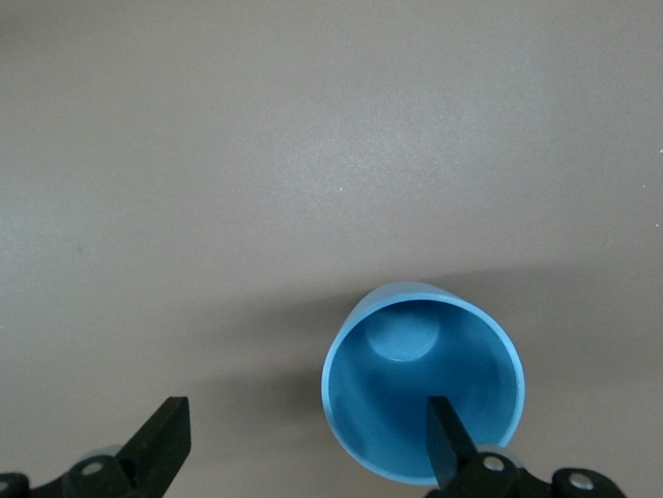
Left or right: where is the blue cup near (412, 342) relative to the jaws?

right

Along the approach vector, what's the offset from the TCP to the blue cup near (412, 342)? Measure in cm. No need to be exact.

9

